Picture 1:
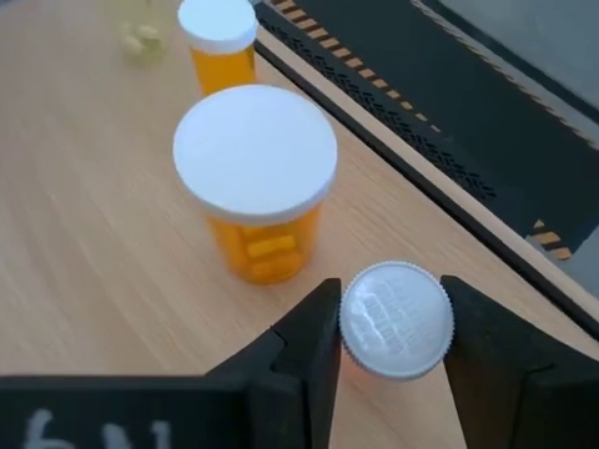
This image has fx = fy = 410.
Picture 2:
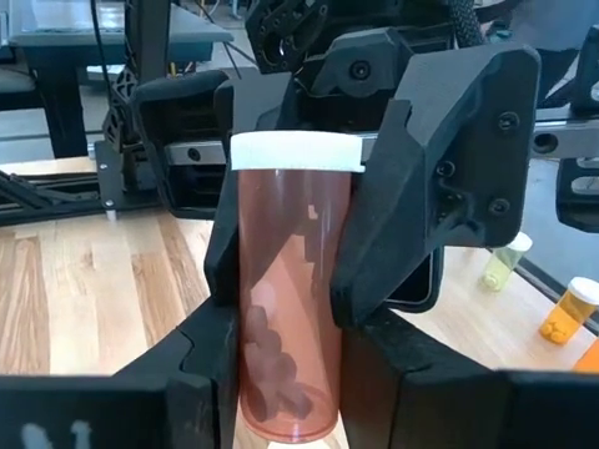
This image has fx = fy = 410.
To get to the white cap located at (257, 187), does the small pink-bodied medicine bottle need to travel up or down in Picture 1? up
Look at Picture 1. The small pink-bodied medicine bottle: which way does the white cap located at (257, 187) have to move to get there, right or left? right
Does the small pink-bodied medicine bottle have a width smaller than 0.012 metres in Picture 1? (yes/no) no
